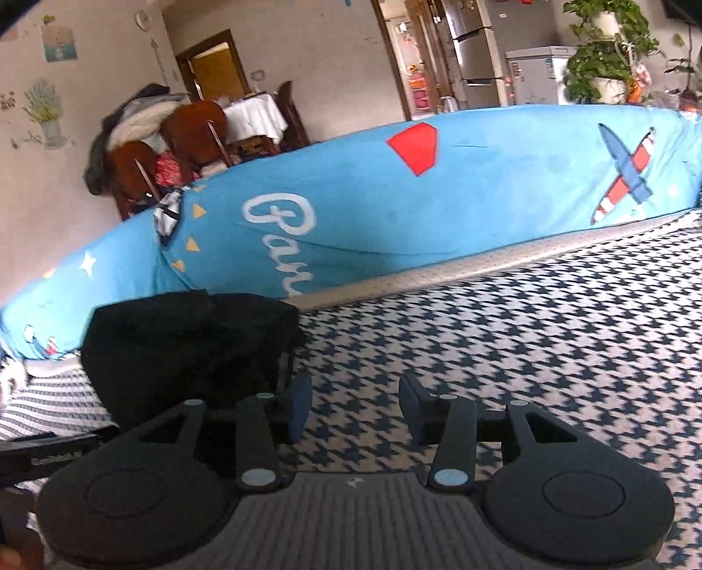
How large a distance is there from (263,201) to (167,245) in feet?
0.497

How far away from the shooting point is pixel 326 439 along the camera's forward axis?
0.795 ft

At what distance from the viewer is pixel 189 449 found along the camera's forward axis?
0.061 metres

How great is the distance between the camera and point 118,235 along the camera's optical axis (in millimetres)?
395

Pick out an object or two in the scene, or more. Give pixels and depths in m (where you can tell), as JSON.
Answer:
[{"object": "fridge", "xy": [474, 48], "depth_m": 1.590}, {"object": "blue cartoon-print cushion", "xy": [395, 211], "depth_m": 0.355}, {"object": "potted plant", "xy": [606, 48]}]

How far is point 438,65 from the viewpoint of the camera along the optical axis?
10.641 ft

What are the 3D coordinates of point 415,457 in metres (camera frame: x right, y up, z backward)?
(0.044, -0.109, -0.213)

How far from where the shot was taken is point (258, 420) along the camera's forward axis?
0.251ft

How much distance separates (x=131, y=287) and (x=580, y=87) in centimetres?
173.5

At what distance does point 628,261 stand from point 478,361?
0.240 m

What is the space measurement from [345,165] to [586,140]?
1.028 feet

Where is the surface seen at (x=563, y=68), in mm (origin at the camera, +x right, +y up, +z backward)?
(998, 1126, -1002)

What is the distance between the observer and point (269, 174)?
356 millimetres

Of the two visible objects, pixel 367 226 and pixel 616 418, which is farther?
pixel 367 226

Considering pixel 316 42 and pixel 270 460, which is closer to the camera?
pixel 270 460

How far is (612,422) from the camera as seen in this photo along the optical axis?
173 millimetres

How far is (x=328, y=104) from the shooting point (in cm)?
336.5

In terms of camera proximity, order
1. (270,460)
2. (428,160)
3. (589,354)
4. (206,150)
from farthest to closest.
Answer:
(206,150)
(428,160)
(589,354)
(270,460)
